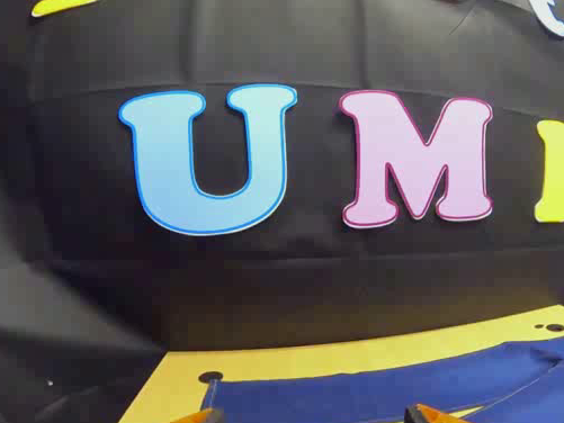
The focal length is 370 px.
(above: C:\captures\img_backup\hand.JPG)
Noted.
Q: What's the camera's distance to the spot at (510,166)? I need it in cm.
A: 72.9 centimetres
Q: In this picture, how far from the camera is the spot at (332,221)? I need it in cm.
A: 68.8 centimetres
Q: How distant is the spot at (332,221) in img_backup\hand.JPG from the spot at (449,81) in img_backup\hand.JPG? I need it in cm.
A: 44.3 centimetres
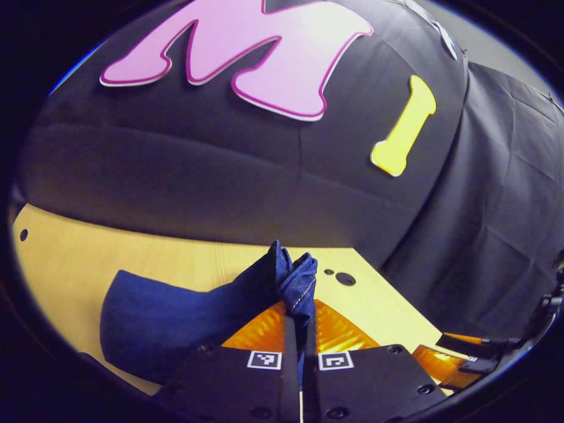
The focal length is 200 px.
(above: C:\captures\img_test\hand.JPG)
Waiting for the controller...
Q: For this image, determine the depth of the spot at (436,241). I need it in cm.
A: 51.7 centimetres
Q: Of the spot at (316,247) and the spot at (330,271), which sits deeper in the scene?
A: the spot at (316,247)
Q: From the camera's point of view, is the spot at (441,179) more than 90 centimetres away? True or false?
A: false
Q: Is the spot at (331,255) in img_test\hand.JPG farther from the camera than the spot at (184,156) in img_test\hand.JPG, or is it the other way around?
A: the spot at (331,255) in img_test\hand.JPG
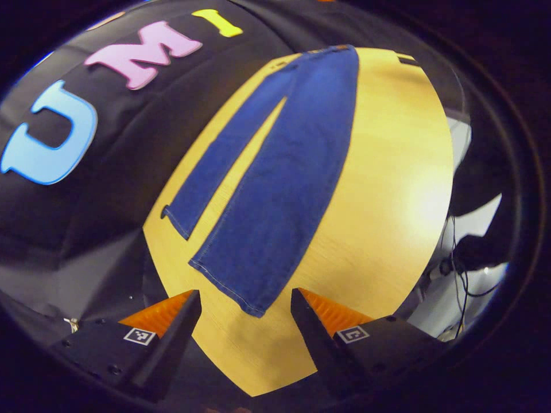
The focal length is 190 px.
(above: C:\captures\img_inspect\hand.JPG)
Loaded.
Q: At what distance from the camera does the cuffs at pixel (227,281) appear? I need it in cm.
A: 26.7 centimetres
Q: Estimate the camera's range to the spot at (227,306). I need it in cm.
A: 24.6 centimetres
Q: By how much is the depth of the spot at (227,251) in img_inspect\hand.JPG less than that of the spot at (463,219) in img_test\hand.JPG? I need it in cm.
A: 15.5 centimetres
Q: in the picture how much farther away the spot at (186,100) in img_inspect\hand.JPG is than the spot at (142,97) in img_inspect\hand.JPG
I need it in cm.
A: 10.7 centimetres
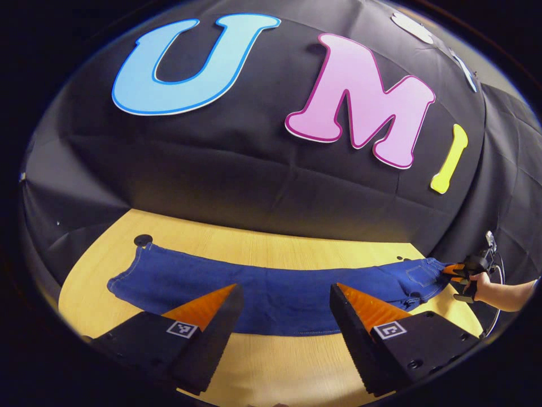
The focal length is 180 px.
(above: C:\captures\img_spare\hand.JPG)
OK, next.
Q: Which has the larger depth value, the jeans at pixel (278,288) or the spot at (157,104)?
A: the jeans at pixel (278,288)
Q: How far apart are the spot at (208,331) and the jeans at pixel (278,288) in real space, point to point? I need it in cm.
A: 30.0 centimetres
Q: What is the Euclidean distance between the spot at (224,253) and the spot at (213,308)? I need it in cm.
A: 32.4 centimetres
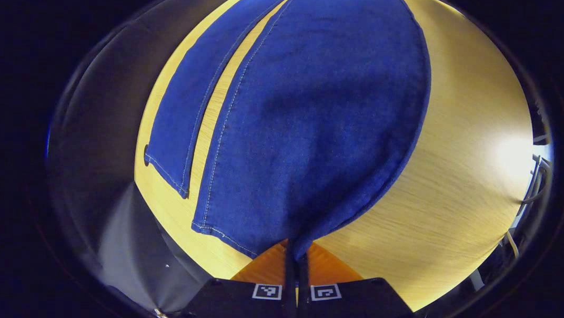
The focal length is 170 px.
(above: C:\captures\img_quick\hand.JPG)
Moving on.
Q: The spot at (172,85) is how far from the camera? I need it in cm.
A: 23.6 centimetres
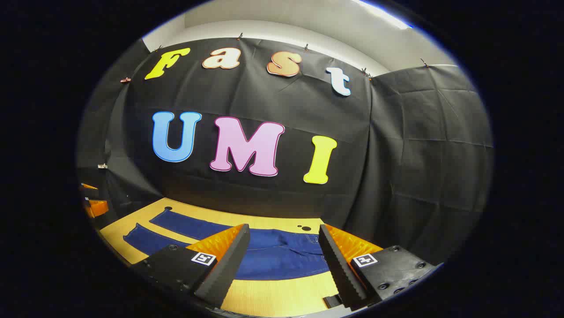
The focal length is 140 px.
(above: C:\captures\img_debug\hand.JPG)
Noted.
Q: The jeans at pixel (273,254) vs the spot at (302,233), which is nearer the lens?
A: the jeans at pixel (273,254)
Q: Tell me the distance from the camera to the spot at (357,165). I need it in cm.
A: 84.4 centimetres
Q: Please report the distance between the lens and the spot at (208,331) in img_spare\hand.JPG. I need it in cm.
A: 7.0 centimetres
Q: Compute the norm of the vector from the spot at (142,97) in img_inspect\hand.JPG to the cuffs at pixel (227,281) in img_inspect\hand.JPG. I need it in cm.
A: 58.6 centimetres
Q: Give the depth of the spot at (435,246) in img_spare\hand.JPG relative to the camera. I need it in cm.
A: 58.4 centimetres
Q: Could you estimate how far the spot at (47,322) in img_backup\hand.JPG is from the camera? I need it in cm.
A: 62.5 centimetres
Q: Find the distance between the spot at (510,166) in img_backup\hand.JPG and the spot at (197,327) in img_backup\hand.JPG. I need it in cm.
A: 82.8 centimetres
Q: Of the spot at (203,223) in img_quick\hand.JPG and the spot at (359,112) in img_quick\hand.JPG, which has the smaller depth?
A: the spot at (359,112) in img_quick\hand.JPG
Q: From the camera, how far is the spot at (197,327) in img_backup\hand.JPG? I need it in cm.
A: 70.8 centimetres
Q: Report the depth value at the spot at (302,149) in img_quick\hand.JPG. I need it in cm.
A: 12.4 centimetres
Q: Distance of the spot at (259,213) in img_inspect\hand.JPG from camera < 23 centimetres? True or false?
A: false
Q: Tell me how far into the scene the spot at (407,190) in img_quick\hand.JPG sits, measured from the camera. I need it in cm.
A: 9.2 centimetres
